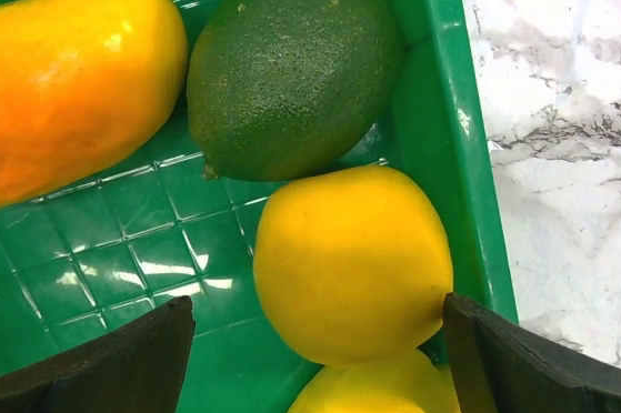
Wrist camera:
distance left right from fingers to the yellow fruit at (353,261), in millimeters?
right 11 millimeters
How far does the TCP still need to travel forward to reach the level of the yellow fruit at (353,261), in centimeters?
0.6 centimeters
